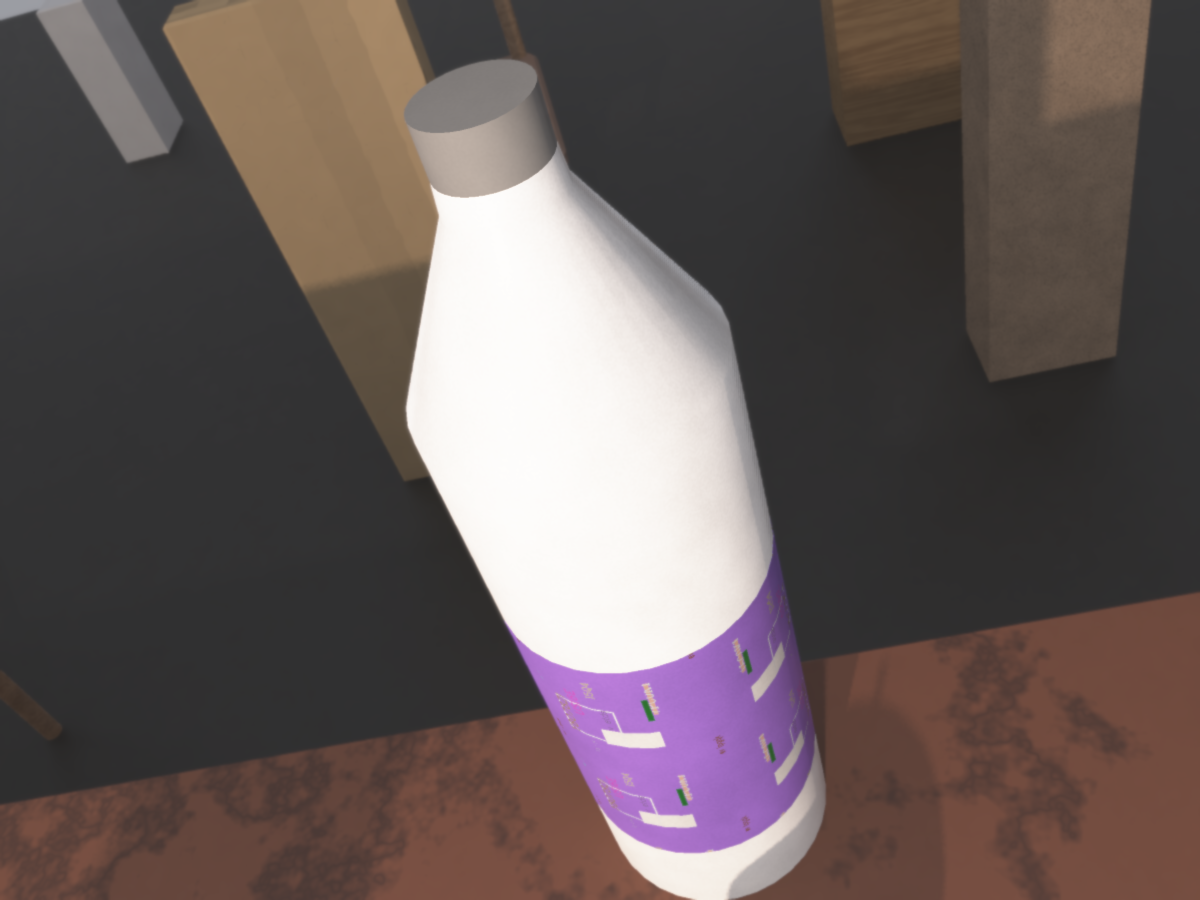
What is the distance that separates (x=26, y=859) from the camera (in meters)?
0.512

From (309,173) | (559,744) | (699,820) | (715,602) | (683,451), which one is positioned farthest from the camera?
(309,173)

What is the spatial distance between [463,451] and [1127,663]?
31.4cm

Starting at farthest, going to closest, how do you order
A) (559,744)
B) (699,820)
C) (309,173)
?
(309,173) → (559,744) → (699,820)

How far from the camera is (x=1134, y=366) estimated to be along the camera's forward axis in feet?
5.702

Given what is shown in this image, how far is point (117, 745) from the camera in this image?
170.2 cm

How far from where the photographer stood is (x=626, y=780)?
36.5cm

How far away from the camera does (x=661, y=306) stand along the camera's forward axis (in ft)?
0.870

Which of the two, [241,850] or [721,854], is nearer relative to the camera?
[721,854]

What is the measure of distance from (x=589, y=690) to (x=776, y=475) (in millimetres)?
1460

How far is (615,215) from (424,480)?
1.717 metres

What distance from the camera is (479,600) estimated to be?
1729 mm

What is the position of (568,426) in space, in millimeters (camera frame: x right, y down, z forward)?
(-7, -5, 258)

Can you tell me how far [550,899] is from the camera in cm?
43.8

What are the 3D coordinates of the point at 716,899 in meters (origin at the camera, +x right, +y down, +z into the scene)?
(0.044, 0.169, 0.421)

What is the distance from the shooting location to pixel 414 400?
0.937ft

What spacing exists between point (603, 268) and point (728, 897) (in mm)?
271

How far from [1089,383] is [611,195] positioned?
1.123 metres

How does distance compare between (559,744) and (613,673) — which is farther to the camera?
(559,744)

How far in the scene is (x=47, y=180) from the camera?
10.681 feet

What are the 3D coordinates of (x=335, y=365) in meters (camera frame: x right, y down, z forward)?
(-0.533, -0.170, 2.258)

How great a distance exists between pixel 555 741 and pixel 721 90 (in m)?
2.405
